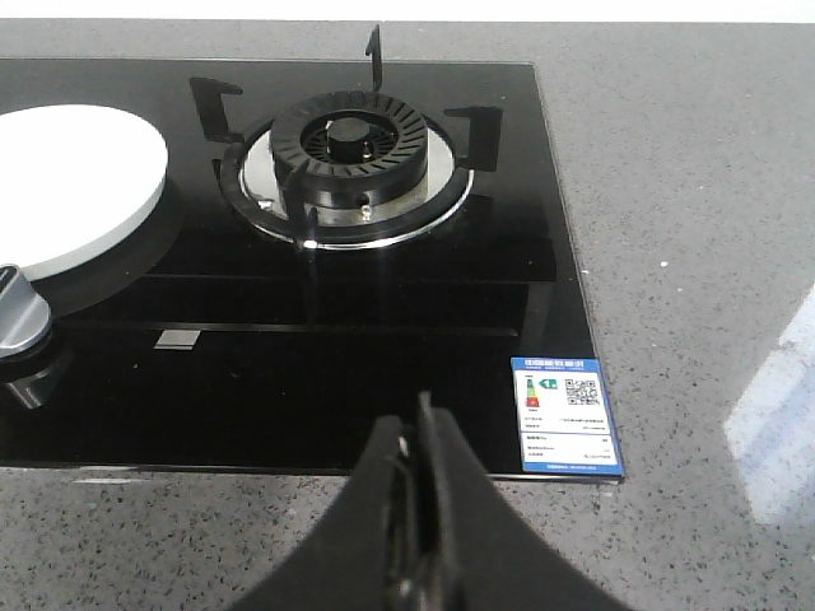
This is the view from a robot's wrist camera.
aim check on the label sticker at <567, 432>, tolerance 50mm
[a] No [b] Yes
[a] No
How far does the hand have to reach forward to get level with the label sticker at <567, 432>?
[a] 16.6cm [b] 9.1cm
[a] 16.6cm
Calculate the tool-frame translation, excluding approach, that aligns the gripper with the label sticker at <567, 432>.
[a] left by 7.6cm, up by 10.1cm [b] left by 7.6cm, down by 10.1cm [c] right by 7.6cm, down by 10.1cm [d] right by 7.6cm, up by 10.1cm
[c] right by 7.6cm, down by 10.1cm
